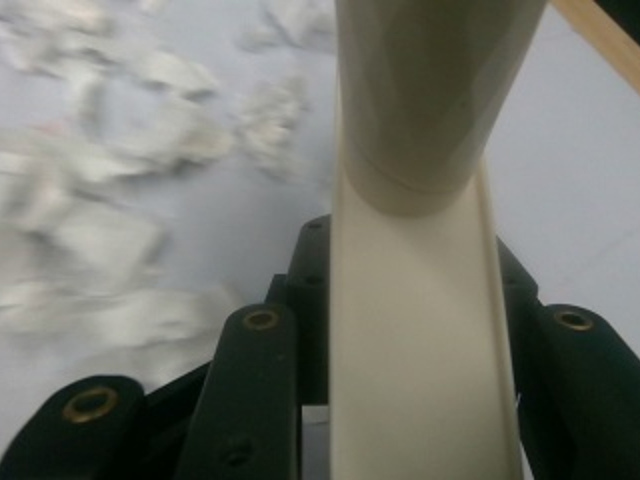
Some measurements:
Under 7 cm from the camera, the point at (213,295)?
no
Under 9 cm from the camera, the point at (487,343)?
yes
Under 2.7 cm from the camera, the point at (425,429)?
no
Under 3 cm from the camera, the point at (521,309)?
no
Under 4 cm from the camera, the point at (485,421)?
no
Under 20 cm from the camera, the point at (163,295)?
yes
